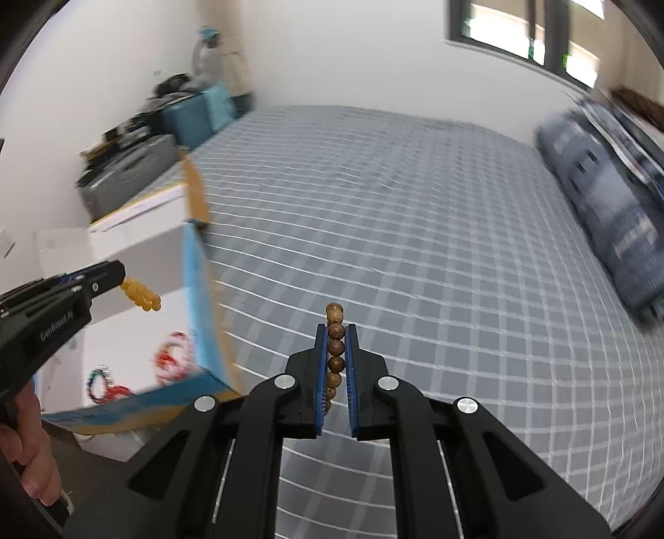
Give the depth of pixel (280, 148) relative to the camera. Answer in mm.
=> Maybe 808 millimetres.
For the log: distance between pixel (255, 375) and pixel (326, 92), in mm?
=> I get 1191 millimetres.
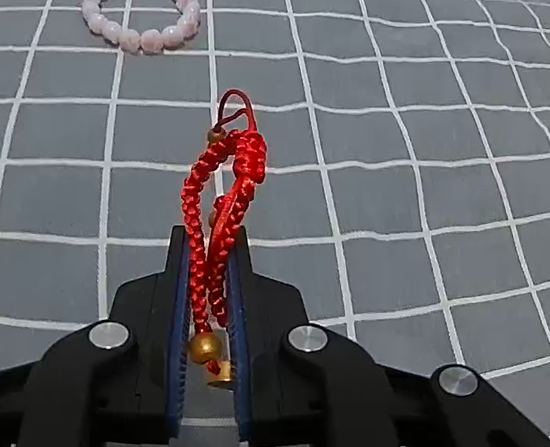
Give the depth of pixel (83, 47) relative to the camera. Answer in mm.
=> Maybe 232 millimetres.
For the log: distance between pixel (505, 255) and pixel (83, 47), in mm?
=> I get 241 millimetres.
